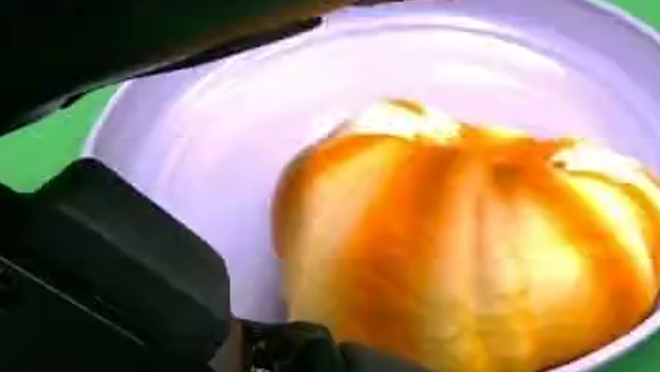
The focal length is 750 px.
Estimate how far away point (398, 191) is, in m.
0.18
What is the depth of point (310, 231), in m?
0.18
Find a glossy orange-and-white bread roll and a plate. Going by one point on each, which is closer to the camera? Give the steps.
Glossy orange-and-white bread roll: at (479, 253), depth: about 17.1 cm
Plate: at (530, 55), depth: about 28.4 cm
Depths: 17.1 < 28.4
Closer: glossy orange-and-white bread roll
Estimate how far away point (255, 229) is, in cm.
23.5
